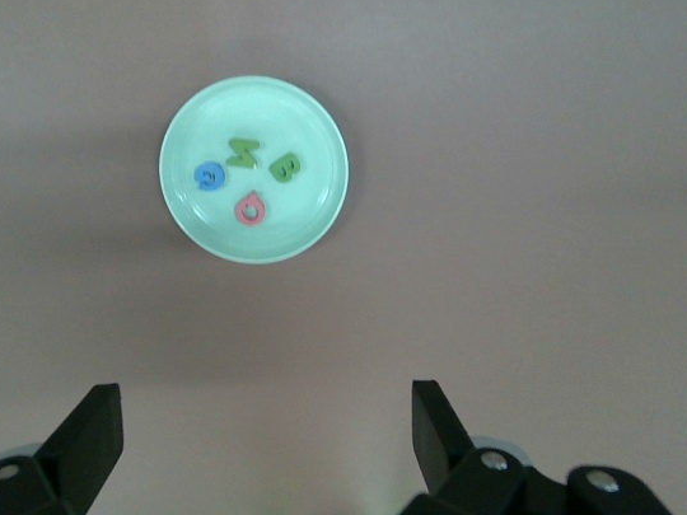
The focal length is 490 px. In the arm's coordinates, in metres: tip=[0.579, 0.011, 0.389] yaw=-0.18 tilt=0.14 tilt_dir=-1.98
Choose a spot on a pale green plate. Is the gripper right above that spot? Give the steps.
Pale green plate: at (255, 130)
Where the gripper would land: (296, 177)
Error right in the image: about -0.045 m
Error up in the image: about 0.052 m
Image right, in the arm's axes = (cos(yaw), sin(yaw)) = (cos(-0.18), sin(-0.18)) = (0.984, -0.179)
Image up, in the arm's axes = (-sin(yaw), cos(yaw)) = (0.179, 0.984)
Move = error right * image right + error up * image up = -0.045 * (0.984, -0.179) + 0.052 * (0.179, 0.984) = (-0.035, 0.059) m
Target = tip + move = (0.579, 0.011) + (-0.035, 0.059) = (0.544, 0.070) m
Distance to move = sqrt((-0.035)^2 + 0.059^2) = 0.069 m
Lined up (within 0.02 m)? 0.069 >= 0.02, so no
